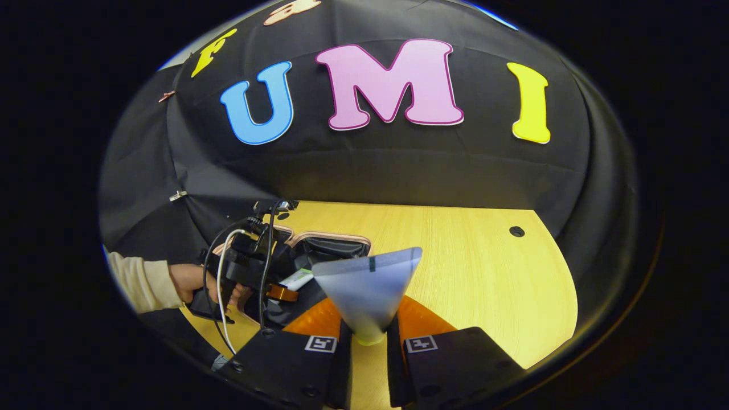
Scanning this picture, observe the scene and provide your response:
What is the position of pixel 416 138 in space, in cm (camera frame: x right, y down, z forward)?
(13.9, -21.9, 44.8)

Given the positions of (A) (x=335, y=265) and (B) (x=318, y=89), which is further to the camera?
(B) (x=318, y=89)

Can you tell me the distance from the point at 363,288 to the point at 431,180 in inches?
20.74

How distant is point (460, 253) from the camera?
1.364ft

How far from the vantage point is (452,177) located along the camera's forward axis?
0.505 meters

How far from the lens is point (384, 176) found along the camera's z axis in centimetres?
56.5

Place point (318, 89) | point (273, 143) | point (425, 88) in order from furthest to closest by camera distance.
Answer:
point (273, 143) > point (318, 89) > point (425, 88)

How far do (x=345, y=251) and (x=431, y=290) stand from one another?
0.744 feet

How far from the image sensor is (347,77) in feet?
1.176

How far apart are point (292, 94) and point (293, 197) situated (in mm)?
485

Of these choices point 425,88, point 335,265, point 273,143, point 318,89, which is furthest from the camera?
point 273,143

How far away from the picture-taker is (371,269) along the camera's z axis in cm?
6.6

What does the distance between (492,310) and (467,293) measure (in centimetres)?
7.6

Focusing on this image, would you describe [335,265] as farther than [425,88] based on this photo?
No

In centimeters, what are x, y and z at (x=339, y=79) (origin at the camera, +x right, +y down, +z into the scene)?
(-6.8, -39.2, 36.4)

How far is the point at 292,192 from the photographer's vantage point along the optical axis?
0.732 metres

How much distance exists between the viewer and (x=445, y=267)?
0.388 meters

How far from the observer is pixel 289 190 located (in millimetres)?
722

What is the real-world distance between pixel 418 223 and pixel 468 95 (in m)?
0.453

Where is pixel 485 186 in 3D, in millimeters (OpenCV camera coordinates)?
(385, -85, 492)

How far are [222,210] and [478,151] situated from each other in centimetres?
105.4

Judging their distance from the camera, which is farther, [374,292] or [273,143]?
[273,143]

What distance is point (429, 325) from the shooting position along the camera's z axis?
0.079m
